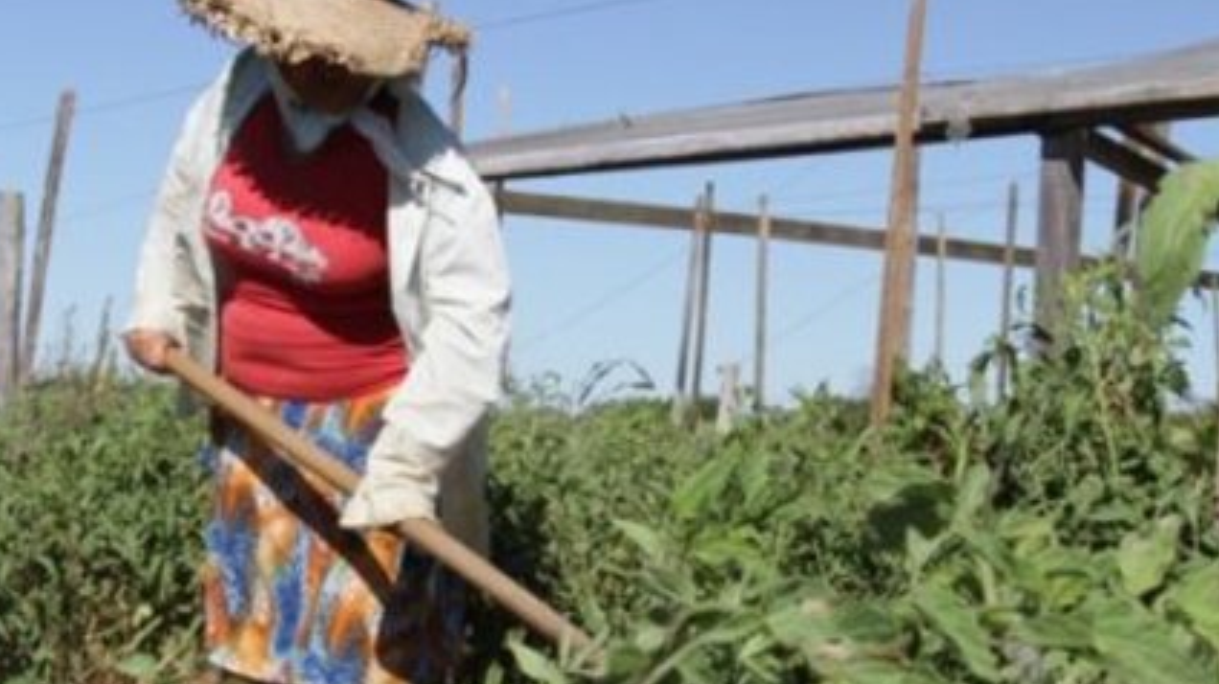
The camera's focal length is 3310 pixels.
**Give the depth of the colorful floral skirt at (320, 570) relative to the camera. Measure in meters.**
about 4.943 meters

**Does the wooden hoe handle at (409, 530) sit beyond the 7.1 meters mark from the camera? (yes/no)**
no

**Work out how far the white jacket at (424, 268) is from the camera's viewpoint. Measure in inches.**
about 191.7 inches

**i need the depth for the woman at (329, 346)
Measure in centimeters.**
about 502.9 centimeters

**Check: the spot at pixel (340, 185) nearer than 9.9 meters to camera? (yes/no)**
yes

